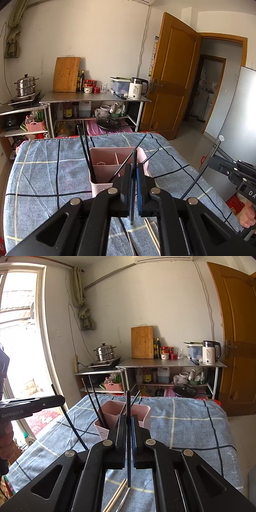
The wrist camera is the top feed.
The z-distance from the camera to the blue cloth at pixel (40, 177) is 310 mm.
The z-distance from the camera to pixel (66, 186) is 315 mm.
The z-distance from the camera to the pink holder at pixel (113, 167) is 287 mm.
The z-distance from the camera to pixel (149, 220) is 261 mm.
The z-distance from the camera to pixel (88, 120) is 1514 mm.
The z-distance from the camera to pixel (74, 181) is 334 mm.
